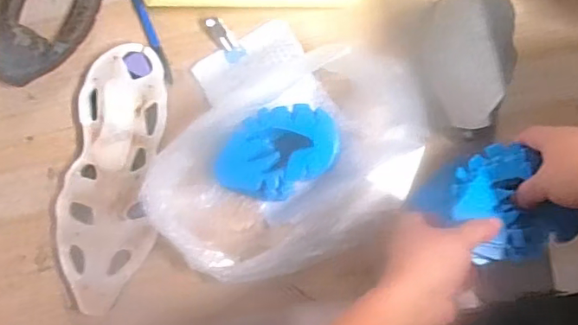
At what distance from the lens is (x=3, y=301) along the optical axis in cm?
61.6

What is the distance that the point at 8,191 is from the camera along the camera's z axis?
61.7 cm

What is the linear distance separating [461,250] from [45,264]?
1.513ft

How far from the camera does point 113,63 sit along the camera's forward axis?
58.8cm

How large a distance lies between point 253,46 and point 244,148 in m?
0.13

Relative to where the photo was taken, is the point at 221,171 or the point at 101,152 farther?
the point at 101,152

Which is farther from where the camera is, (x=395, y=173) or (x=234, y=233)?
(x=234, y=233)

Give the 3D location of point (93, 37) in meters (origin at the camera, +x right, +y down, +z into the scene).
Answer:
(-0.229, -0.147, 0.624)

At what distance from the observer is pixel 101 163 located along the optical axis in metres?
0.59

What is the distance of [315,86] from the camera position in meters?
0.58

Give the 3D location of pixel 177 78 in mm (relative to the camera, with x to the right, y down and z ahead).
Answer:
(-128, -97, 613)

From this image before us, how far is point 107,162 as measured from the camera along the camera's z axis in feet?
1.92

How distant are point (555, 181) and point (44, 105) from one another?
541mm

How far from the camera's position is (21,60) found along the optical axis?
23.23 inches

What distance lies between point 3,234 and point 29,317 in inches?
4.01

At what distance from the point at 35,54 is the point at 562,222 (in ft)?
1.85

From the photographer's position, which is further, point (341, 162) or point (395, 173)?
point (341, 162)

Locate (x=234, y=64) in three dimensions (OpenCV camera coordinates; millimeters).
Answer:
(-61, -109, 589)

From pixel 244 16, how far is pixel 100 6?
16.9 cm

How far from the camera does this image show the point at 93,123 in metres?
0.59

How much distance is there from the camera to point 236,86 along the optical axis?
1.880ft
